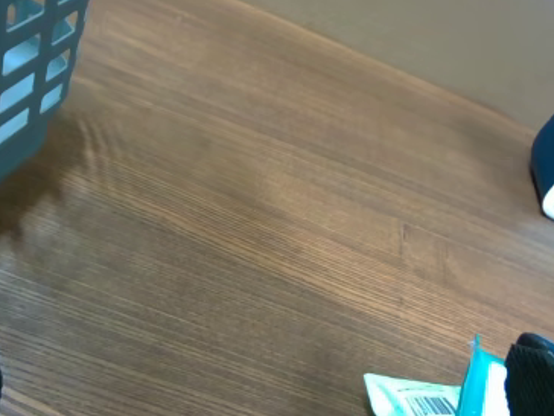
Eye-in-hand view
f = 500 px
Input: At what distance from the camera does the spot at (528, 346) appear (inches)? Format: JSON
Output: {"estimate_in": 3.6}
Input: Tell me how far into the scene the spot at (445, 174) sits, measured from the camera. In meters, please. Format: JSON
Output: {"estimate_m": 0.466}
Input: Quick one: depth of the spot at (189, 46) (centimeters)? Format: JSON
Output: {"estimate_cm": 46.2}
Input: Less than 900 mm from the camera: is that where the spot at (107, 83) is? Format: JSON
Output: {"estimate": true}
